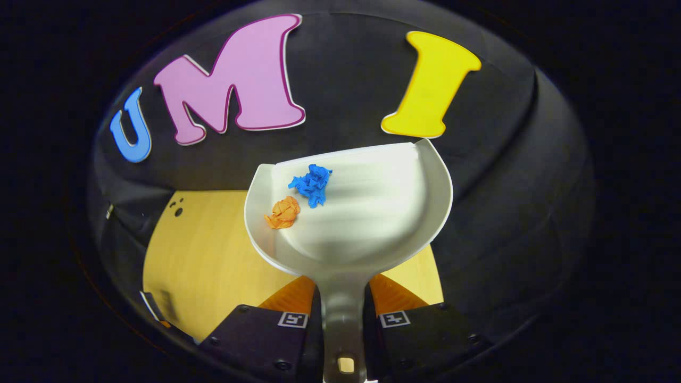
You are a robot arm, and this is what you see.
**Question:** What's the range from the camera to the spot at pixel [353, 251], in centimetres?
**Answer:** Roughly 13.7 centimetres from the viewpoint.

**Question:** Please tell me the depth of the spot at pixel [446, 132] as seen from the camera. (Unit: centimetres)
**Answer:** Depth: 30.1 centimetres.

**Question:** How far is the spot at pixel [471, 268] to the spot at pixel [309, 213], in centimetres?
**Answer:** I get 72.2 centimetres.

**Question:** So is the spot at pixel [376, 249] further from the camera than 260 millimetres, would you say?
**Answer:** no

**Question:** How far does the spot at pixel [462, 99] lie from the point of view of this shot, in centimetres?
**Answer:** Around 21.3 centimetres.

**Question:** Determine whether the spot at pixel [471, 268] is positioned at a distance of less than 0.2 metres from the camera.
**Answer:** no

